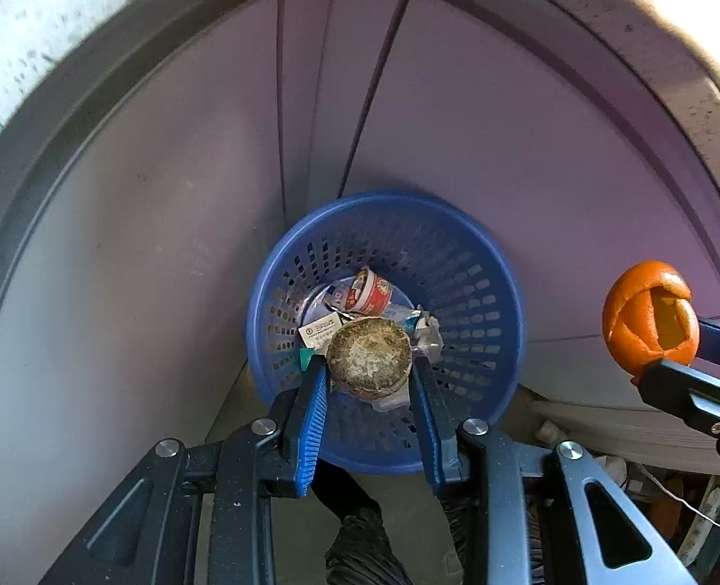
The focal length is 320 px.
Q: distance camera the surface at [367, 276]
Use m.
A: 0.438m
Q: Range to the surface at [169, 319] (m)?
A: 0.206m
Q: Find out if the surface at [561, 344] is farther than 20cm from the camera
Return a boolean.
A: true
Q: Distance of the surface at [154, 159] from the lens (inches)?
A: 4.2in
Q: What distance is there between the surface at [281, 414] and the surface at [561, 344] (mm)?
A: 449mm
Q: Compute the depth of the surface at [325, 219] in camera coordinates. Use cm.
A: 28.0cm
